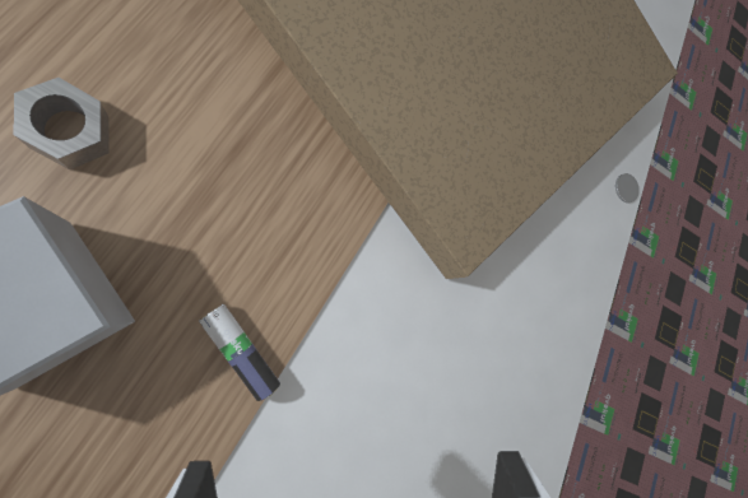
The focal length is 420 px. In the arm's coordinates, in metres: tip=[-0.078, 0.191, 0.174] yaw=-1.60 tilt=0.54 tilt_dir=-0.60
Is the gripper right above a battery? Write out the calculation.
Battery: pixel (240, 353)
Where the gripper would land: (288, 396)
Gap right in the image ≈ -0.026 m
Gap up in the image ≈ 0.027 m
Image right, in the arm's axes = (cos(yaw), sin(yaw)) = (cos(-1.60), sin(-1.60)) = (-0.029, -1.000)
Image up, in the arm's axes = (-sin(yaw), cos(yaw)) = (1.000, -0.029)
Move = gap right × image right + gap up × image up = -0.026 × (-0.029, -1.000) + 0.027 × (1.000, -0.029) = (0.028, 0.025) m
Target = tip + move = (-0.078, 0.191) + (0.028, 0.025) = (-0.050, 0.216) m
Distance to move = √(0.028² + 0.025²) = 0.038 m
Lined up (within 0.02 m)? 0.038 ≥ 0.02, so no
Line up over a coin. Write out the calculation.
Coin: pixel (627, 187)
Where the gripper would land: (288, 396)
Gap right in the image ≈ 0.256 m
Gap up in the image ≈ 0.131 m
Image right, in the arm's axes = (cos(yaw), sin(yaw)) = (cos(-1.60), sin(-1.60)) = (-0.029, -1.000)
Image up, in the arm's axes = (-sin(yaw), cos(yaw)) = (1.000, -0.029)
Move = gap right × image right + gap up × image up = 0.256 × (-0.029, -1.000) + 0.131 × (1.000, -0.029) = (0.124, -0.260) m
Target = tip + move = (-0.078, 0.191) + (0.124, -0.260) = (0.046, -0.069) m
Distance to move = √(0.124² + (-0.260)²) = 0.288 m
Lined up to begin with (within 0.02 m)? 0.288 ≥ 0.02, so no
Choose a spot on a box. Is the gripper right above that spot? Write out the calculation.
Box: pixel (460, 78)
Where the gripper would land: (288, 396)
Gap right in the image ≈ 0.098 m
Gap up in the image ≈ 0.179 m
Image right, in the arm's axes = (cos(yaw), sin(yaw)) = (cos(-1.60), sin(-1.60)) = (-0.029, -1.000)
Image up, in the arm's axes = (-sin(yaw), cos(yaw)) = (1.000, -0.029)
Move = gap right × image right + gap up × image up = 0.098 × (-0.029, -1.000) + 0.179 × (1.000, -0.029) = (0.176, -0.103) m
Target = tip + move = (-0.078, 0.191) + (0.176, -0.103) = (0.098, 0.088) m
Distance to move = √(0.176² + (-0.103)²) = 0.204 m
Lined up (within 0.02 m)? 0.204 ≥ 0.02, so no
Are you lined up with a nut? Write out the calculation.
Nut: pixel (51, 103)
Where the gripper would land: (288, 396)
Gap right in the image ≈ -0.108 m
Gap up in the image ≈ 0.144 m
Image right, in the arm's axes = (cos(yaw), sin(yaw)) = (cos(-1.60), sin(-1.60)) = (-0.029, -1.000)
Image up, in the arm's axes = (-sin(yaw), cos(yaw)) = (1.000, -0.029)
Move = gap right × image right + gap up × image up = -0.108 × (-0.029, -1.000) + 0.144 × (1.000, -0.029) = (0.147, 0.104) m
Target = tip + move = (-0.078, 0.191) + (0.147, 0.104) = (0.069, 0.295) m
Distance to move = √(0.147² + 0.104²) = 0.180 m
Lined up (within 0.02 m)? 0.180 ≥ 0.02, so no
